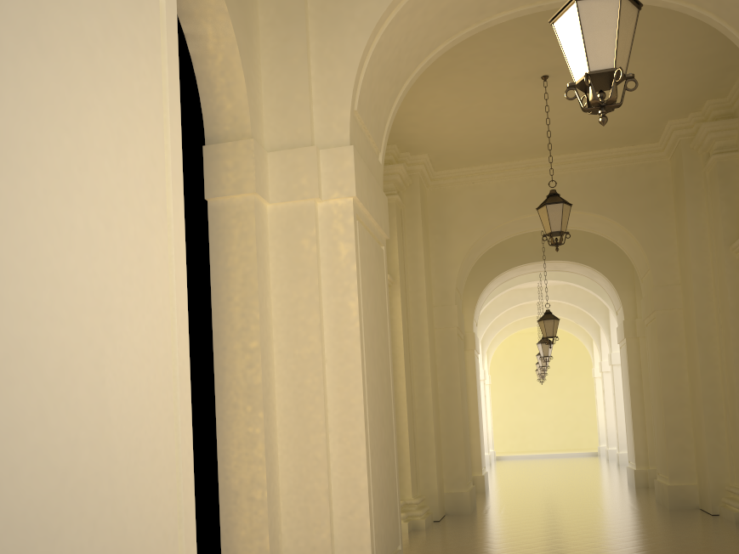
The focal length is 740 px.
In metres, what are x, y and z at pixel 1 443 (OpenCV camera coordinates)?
(-0.93, 0.42, 1.82)

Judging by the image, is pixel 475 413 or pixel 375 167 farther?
pixel 475 413

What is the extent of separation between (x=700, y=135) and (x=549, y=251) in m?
6.51

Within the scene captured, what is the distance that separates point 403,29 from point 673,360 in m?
9.07

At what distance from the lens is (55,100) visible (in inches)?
89.6

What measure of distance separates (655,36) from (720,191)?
312 centimetres

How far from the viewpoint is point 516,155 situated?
46.7 ft

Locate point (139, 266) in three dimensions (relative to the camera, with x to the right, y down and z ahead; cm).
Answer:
(-81, -4, 263)

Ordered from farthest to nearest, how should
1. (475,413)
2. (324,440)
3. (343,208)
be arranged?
1. (475,413)
2. (343,208)
3. (324,440)

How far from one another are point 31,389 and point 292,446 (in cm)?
402

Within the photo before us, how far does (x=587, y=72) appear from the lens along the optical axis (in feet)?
14.1

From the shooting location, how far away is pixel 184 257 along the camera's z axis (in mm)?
2993

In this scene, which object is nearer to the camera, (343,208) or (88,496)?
(88,496)

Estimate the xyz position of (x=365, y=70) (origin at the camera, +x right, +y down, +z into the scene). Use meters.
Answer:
(-0.04, -1.72, 6.61)

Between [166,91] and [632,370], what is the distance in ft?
54.5

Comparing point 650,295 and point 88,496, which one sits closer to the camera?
point 88,496

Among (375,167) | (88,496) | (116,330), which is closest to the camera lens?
(88,496)

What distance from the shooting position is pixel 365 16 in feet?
21.3

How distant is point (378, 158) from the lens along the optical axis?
25.0 ft

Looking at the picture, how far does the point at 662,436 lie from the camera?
13.5 m

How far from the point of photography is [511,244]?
1900 cm

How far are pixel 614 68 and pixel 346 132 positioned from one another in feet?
8.46

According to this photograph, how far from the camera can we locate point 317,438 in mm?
5799
